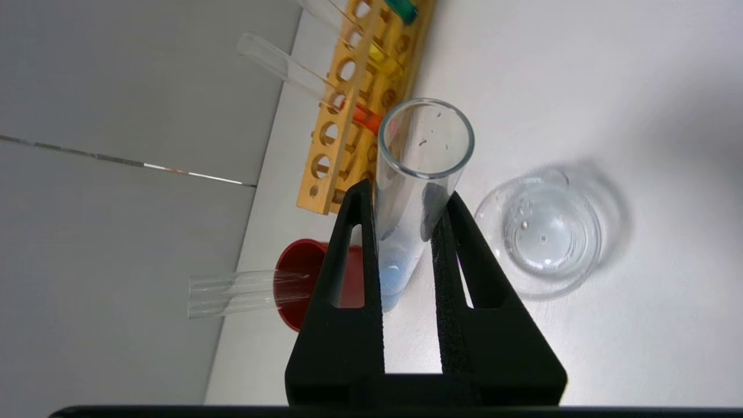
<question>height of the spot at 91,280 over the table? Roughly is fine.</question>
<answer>18 centimeters</answer>
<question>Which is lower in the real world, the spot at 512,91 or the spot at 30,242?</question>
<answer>the spot at 512,91</answer>
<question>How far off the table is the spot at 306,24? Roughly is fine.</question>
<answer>0 centimeters</answer>
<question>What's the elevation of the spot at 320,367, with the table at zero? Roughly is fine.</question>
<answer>27 centimeters</answer>
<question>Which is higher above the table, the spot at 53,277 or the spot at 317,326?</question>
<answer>the spot at 317,326</answer>
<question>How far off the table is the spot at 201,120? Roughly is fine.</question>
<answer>10 centimeters</answer>
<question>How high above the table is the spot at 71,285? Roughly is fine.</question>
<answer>19 centimeters</answer>
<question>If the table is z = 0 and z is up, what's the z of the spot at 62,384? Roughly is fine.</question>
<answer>18 centimeters</answer>
